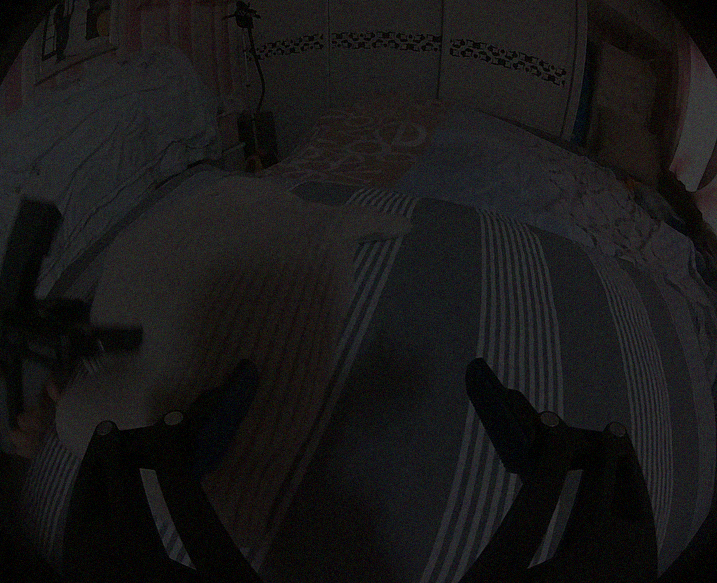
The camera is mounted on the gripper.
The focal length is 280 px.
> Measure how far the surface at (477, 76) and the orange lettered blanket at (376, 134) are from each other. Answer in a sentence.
distance from the surface at (477, 76) to the orange lettered blanket at (376, 134) is roughly 126.0 cm
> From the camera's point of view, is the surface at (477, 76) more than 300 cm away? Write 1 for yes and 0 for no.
0
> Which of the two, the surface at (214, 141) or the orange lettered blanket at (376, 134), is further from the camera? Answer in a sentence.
Ranking the surface at (214, 141) and the orange lettered blanket at (376, 134) by depth, the farther comes out as the surface at (214, 141).
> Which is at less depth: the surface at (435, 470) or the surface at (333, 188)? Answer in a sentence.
Of the surface at (435, 470) and the surface at (333, 188), the lower depth value goes to the surface at (435, 470).
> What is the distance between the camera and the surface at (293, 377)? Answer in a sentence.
The surface at (293, 377) has a depth from the camera of 17.3 cm.
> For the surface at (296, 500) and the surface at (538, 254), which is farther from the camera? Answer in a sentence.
As for the surface at (296, 500) and the surface at (538, 254), the farther away is the surface at (538, 254).
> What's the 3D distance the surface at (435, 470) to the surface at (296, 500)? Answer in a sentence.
In the real scene, the surface at (435, 470) and the surface at (296, 500) are separated by 8.3 cm, point to point.
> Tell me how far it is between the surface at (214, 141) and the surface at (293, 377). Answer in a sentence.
The surface at (214, 141) and the surface at (293, 377) sit about 192.3 cm from each other.
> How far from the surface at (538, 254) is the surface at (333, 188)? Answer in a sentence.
Going straight from the surface at (333, 188) to the surface at (538, 254) covers 29.5 cm.
